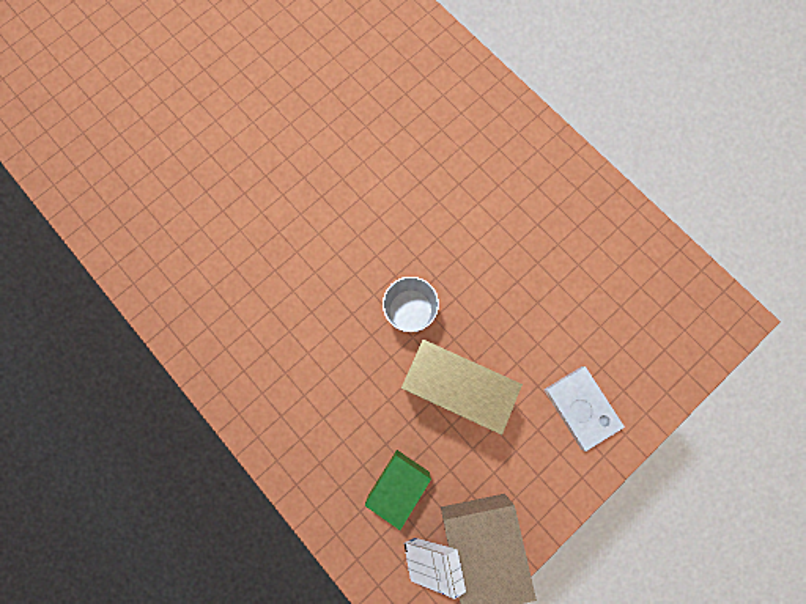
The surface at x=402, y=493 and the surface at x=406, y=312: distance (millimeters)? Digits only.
258
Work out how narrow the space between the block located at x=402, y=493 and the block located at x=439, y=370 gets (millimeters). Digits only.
87
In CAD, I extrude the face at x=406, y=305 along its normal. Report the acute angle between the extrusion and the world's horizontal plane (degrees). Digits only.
90
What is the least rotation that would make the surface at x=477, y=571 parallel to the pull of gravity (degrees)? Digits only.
90
